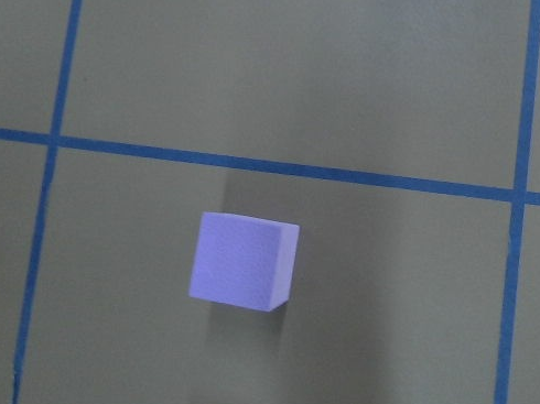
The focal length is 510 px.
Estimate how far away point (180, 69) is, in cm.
44.5
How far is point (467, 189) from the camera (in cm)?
40.9
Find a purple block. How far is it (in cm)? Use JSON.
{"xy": [244, 264], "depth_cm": 36.2}
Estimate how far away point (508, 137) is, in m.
0.410
